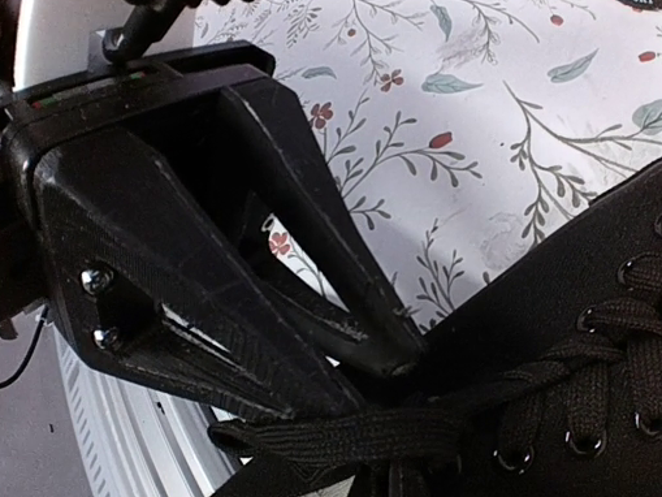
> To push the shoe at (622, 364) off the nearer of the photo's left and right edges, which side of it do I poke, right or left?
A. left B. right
A. left
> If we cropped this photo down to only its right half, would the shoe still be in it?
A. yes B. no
A. yes
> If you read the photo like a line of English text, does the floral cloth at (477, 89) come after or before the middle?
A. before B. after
B. after
